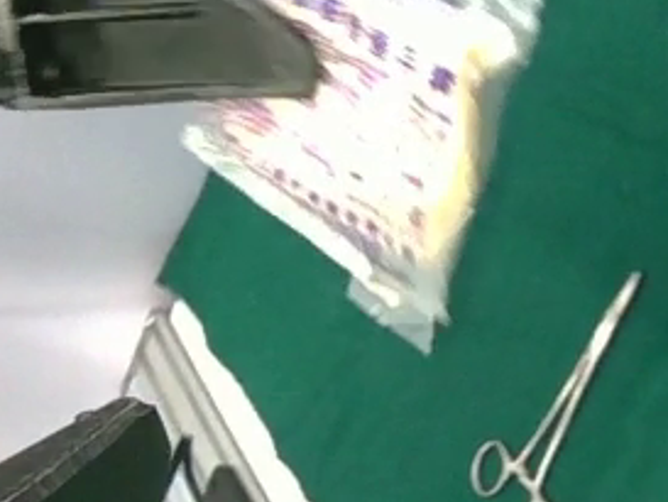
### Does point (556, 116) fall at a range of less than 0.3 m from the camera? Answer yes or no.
no

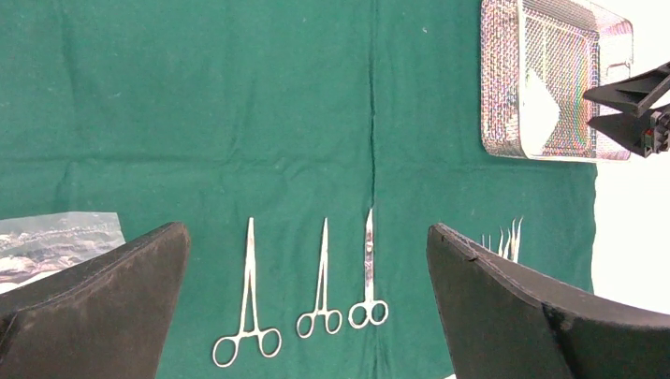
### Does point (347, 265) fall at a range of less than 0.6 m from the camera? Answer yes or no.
yes

